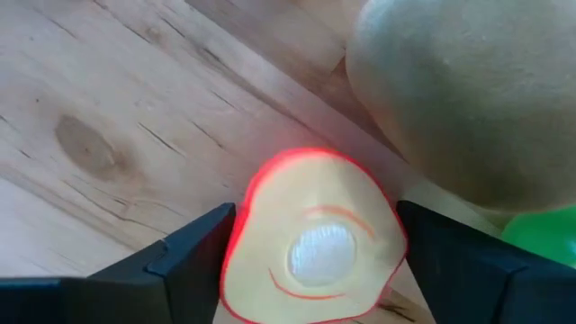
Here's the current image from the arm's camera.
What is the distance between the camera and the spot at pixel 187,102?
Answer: 10.4 cm
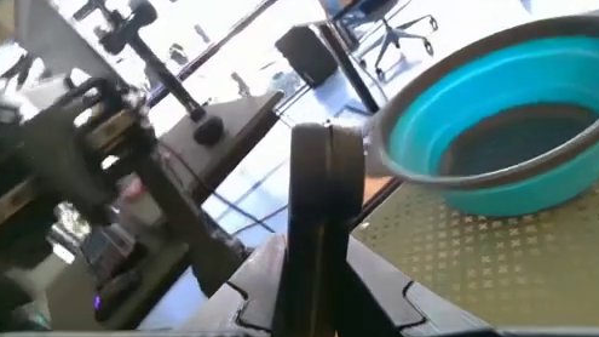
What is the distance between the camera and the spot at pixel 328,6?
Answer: 219.1 cm
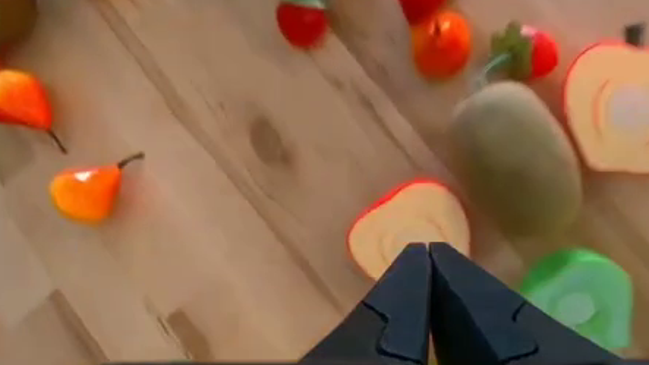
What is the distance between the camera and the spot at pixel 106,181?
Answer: 27.6 cm
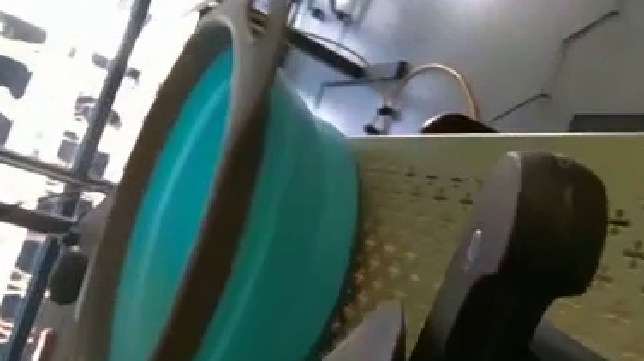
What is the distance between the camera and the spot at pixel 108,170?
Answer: 350.1 cm
